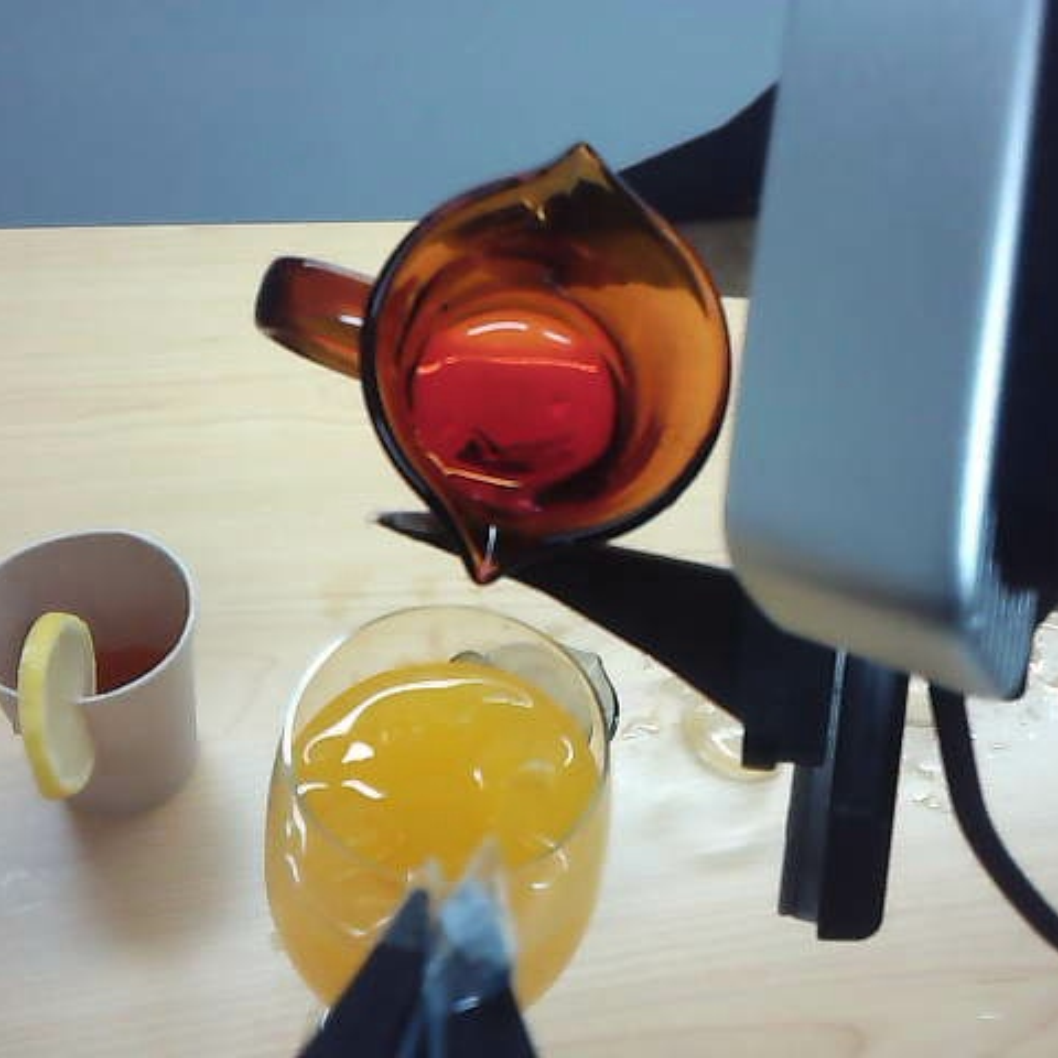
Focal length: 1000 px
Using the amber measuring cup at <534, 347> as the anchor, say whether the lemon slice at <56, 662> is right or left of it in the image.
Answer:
left
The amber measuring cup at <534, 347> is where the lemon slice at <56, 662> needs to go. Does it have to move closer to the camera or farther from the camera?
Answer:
closer
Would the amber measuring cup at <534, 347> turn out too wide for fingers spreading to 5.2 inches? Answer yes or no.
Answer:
no
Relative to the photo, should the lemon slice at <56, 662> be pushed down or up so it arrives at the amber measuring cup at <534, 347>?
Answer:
up
